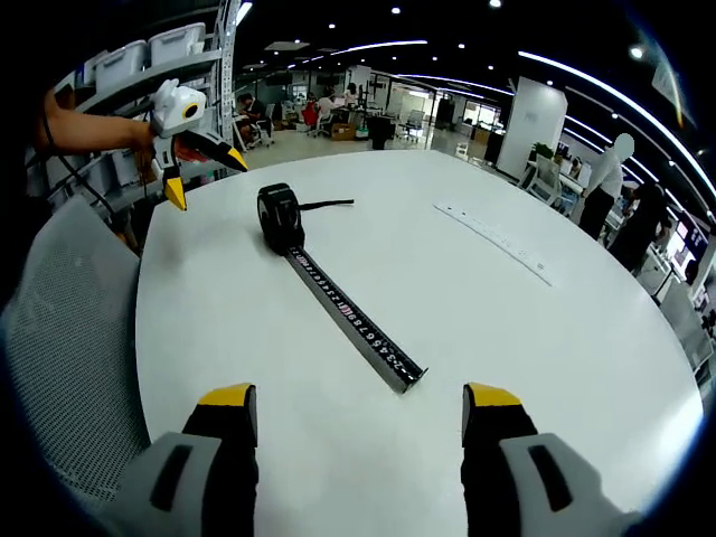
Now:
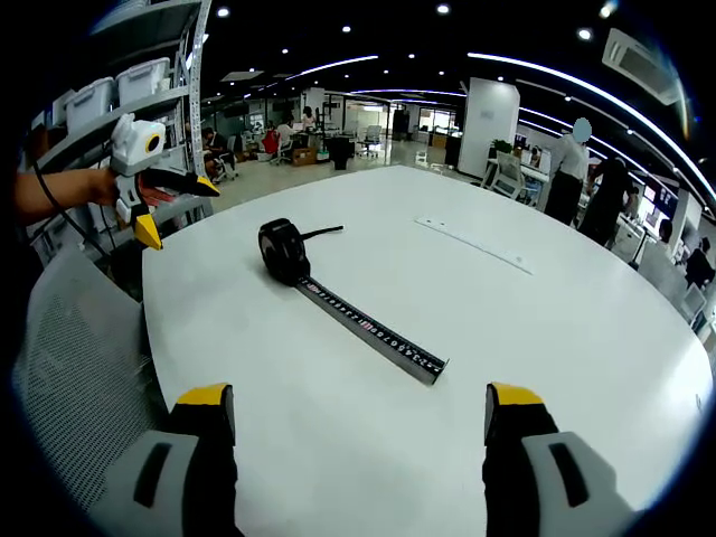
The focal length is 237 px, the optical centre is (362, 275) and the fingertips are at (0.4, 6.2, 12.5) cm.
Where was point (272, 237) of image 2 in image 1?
[267, 201]
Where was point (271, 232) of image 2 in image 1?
[266, 195]
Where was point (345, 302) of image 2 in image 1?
[330, 280]
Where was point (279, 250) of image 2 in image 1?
[272, 215]
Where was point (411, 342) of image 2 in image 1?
[389, 339]
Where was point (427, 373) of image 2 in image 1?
[399, 379]
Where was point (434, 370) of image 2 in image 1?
[408, 378]
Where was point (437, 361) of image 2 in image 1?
[414, 367]
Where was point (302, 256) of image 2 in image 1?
[296, 225]
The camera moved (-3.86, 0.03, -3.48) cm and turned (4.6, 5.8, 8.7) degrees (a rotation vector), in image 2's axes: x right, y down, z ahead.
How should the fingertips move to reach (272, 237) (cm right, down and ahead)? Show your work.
Match in image 1: (267, 201)
Lens distortion: too large to triangulate
Depth by eye ≈ 30.3 cm
Right of the camera ≈ -12.3 cm
Down from the camera ≈ -5.2 cm
Offset = (right, down, depth) − fingertips = (-12.3, -5.2, 30.3) − (0.4, 6.2, 12.5) = (-12.7, -11.4, 17.8) cm
Between the fingers? no
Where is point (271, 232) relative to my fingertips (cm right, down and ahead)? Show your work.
Match in image 1: (266, 195)
Lens distortion: too large to triangulate
Depth by eye ≈ 30.3 cm
Right of the camera ≈ -12.5 cm
Down from the camera ≈ -6.0 cm
Offset = (right, down, depth) − fingertips = (-12.5, -6.0, 30.3) − (0.4, 6.2, 12.5) = (-12.9, -12.2, 17.8) cm
Between the fingers? no
